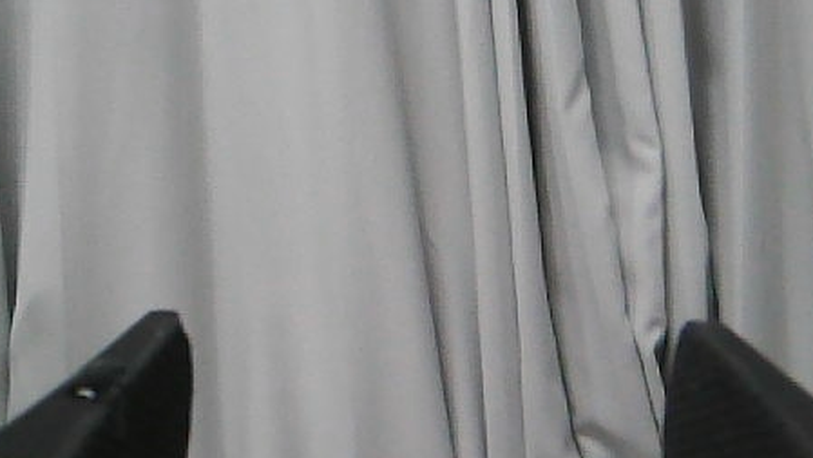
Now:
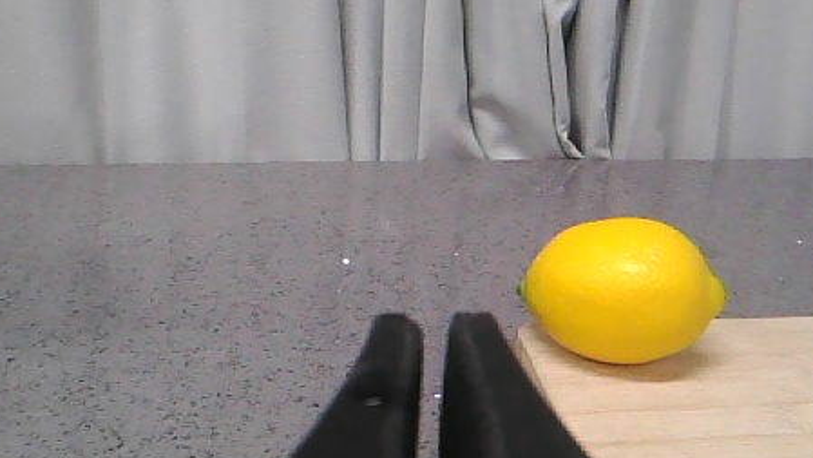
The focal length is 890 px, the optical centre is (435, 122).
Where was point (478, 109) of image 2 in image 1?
[583, 436]
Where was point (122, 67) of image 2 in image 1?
[242, 431]
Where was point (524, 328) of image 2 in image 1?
out of view
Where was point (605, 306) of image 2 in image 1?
out of view
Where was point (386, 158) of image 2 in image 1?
out of view
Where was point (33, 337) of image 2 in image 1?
out of view
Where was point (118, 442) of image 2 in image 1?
out of view
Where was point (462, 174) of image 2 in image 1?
out of view
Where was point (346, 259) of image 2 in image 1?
out of view
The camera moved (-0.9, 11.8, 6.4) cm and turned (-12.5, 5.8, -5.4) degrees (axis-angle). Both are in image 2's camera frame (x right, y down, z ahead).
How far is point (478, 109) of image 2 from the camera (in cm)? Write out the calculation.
Match in image 1: (583, 436)
Lens distortion: small
With the camera's turn undone = (583, 436) rotated by (12.5, -5.8, 5.4) degrees = (467, 236)
Shift in y = 236 - 109 = 127 px
Pixels from centre = 236 - 122 = 114 px
Depth = (focal length * move down - pixels from centre * move ahead) / shift = (890 * 11.8 - 114 * 6.4) / 127 = (10502 - 729.6) / 127 = 9772.4 / 127 = 76.9 cm
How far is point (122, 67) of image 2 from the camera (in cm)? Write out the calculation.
Match in image 1: (242, 431)
Lens distortion: small
With the camera's turn undone = (242, 431) rotated by (12.5, -5.8, 5.4) degrees = (138, 208)
Shift in y = 208 - 67 = 141 px
Pixels from centre = 208 - 122 = 86 px
Depth = (focal length * move down - pixels from centre * move ahead) / shift = (890 * 11.8 - 86 * 6.4) / 141 = (10502 - 550.4) / 141 = 9951.6 / 141 = 70.6 cm
